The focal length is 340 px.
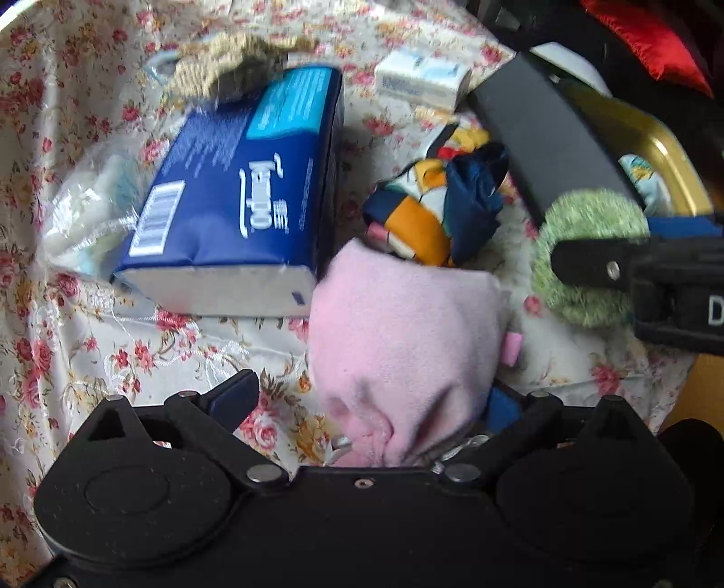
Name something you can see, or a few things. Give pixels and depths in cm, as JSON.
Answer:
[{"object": "pink cloth", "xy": [398, 335], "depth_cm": 11.6}]

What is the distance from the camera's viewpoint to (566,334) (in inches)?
6.78

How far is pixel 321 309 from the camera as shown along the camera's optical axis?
0.427 ft

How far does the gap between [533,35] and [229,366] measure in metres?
0.969

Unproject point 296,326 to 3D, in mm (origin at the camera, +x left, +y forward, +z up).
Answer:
(36, 173, -16)

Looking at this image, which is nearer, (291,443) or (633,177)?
(291,443)

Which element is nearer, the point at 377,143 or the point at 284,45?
the point at 284,45

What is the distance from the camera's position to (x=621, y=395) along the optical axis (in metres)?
0.159

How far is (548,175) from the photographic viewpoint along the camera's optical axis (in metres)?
0.186

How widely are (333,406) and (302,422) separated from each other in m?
0.039

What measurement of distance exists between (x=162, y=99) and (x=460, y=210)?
33.0cm

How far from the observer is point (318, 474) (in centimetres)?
6.1

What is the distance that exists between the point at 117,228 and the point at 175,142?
2.35 inches

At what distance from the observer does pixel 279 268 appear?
0.126 m

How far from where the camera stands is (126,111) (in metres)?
0.245

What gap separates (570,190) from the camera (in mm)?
173

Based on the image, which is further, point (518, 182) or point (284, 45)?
point (518, 182)

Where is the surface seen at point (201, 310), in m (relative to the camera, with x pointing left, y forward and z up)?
(0.087, 0.165, -0.008)
